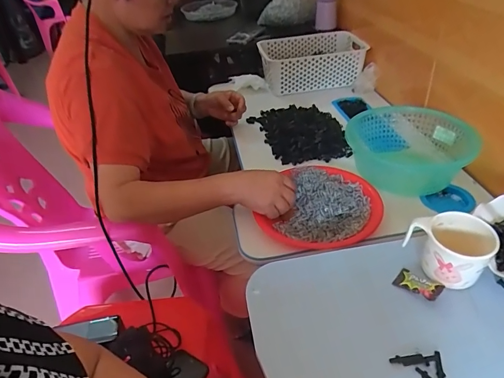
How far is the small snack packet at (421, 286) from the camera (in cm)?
47.3
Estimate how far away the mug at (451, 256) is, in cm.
47.2
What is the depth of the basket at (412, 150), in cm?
76.9
